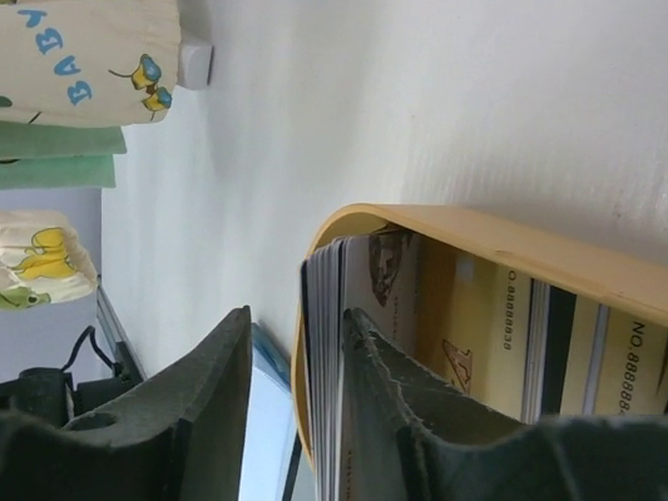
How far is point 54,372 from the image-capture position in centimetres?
58.8

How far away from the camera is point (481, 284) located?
159 millimetres

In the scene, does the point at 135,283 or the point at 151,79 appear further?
the point at 135,283

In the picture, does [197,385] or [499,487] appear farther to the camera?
[197,385]

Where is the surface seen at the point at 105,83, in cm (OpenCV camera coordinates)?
(-13.7, -10.0, 31.7)

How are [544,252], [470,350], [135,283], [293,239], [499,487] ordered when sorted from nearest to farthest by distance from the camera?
[499,487] → [544,252] → [470,350] → [293,239] → [135,283]

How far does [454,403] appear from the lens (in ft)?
0.271

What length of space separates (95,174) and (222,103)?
97mm

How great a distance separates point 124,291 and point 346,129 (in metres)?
0.528

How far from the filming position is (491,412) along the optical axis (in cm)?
7.9

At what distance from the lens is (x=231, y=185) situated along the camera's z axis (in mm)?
358

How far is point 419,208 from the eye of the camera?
164 mm

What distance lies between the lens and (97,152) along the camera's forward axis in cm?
34.5

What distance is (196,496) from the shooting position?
65mm

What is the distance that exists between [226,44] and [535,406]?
30.3 centimetres

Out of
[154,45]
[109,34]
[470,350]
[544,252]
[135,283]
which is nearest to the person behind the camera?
[544,252]

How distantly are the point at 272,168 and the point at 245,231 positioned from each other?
5.4cm

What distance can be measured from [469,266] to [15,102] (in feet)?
0.874

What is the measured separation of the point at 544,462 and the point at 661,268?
0.378 feet

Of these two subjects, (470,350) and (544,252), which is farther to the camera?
(470,350)

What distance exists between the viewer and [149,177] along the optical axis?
0.544 m

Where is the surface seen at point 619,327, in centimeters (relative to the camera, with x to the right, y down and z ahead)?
(6.2, 1.7, 12.2)

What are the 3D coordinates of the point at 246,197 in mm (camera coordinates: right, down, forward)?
(-55, -33, 338)
